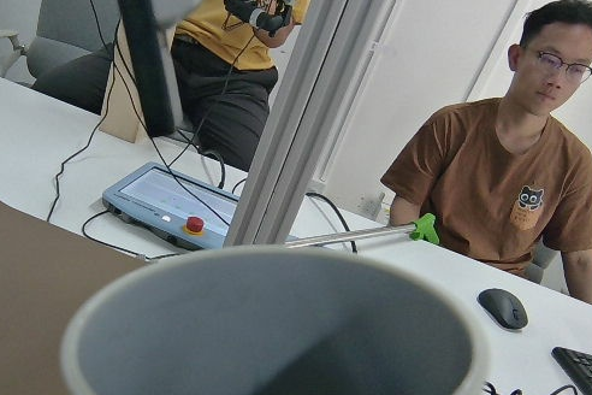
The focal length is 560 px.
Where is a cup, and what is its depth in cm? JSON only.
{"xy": [258, 382], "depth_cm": 15.5}
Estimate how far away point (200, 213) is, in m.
1.00
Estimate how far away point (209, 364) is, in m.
0.15
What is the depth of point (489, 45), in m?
2.21
